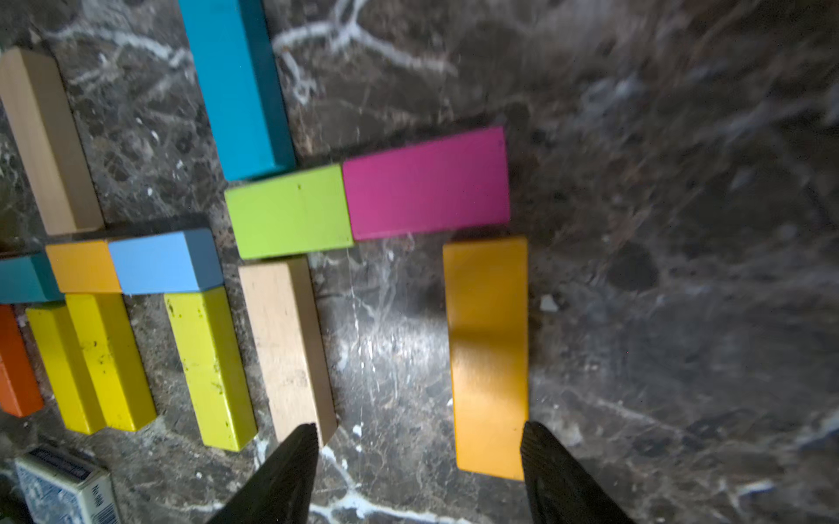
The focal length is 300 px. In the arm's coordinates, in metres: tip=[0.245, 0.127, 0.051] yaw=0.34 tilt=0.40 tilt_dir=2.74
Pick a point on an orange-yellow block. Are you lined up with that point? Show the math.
Orange-yellow block: at (487, 354)
Going straight down, the gripper lands at: (445, 369)
Gap right in the image ≈ 0.019 m
Gap up in the image ≈ 0.019 m
Image right, in the arm's axes = (cos(yaw), sin(yaw)) = (cos(0.34), sin(0.34)) = (0.943, 0.333)
Image up, in the arm's axes = (-sin(yaw), cos(yaw)) = (-0.333, 0.943)
Move = gap right × image right + gap up × image up = 0.019 × (0.943, 0.333) + 0.019 × (-0.333, 0.943) = (0.012, 0.024) m
New position = tip + move = (0.245, 0.127) + (0.012, 0.024) = (0.257, 0.151) m
Length of the move = √(0.012² + 0.024²) = 0.027 m
Lined up (within 0.02 m)? 0.027 ≥ 0.02, so no
